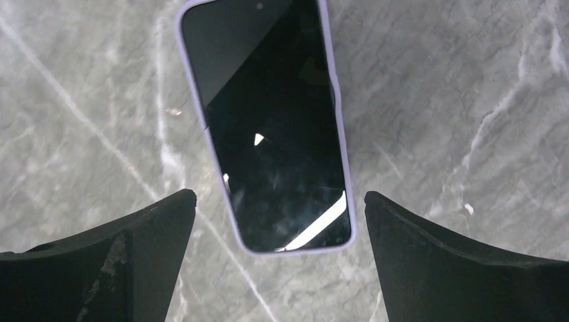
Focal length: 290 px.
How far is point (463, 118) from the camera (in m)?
0.158
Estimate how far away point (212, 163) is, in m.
0.180
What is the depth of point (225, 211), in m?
0.191
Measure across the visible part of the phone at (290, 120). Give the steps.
Physical span ≈ 7.6 cm
Endpoints: (204, 134), (341, 113)
Span in the image = √((341 - 204)² + (134 - 113)²) = 139 px
